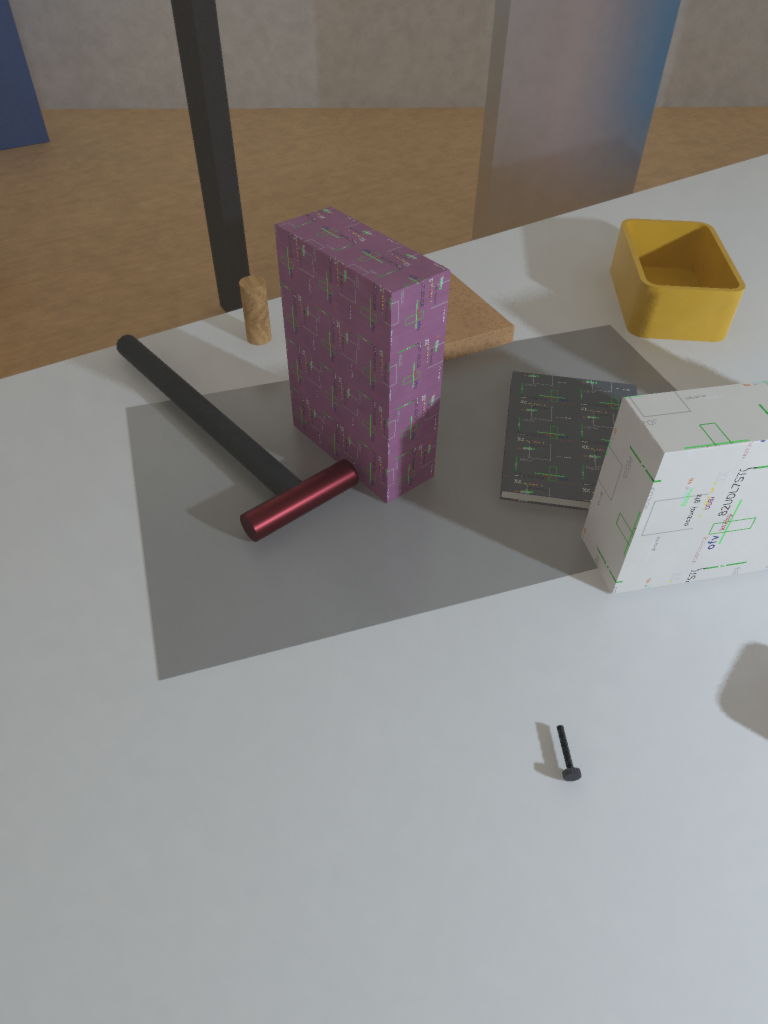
farther item, the cylinder at 255,310 vs the bin at 675,265:
The bin.
farther item, the box at 363,346 vs the point at 143,244:
The point at 143,244.
farther item, the bolt at 570,769 vs the point at 564,46:
The point at 564,46.
farther item, the point at 161,922 vs the point at 761,526:
The point at 761,526.
farther item, the point at 746,62 vs the point at 174,821:
The point at 746,62.
the box at 363,346 to the cylinder at 255,310 straight line:
289 mm.
